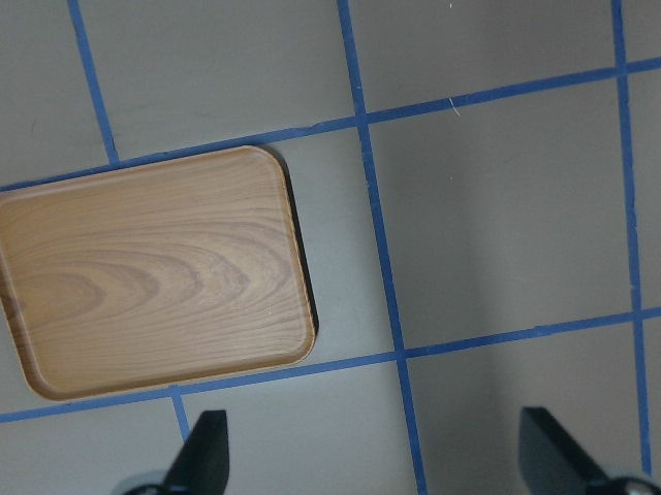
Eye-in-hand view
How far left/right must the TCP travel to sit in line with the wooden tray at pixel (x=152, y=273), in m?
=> 0.20m left
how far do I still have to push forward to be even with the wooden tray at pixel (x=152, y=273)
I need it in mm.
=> Approximately 324mm
